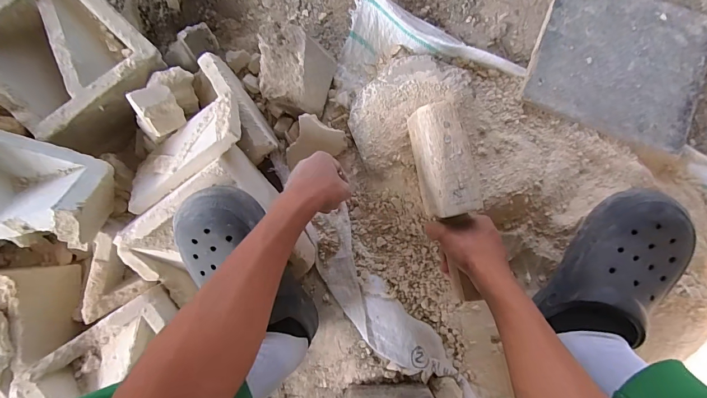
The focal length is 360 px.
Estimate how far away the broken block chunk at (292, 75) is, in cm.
57.2
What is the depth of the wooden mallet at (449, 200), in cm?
44.6
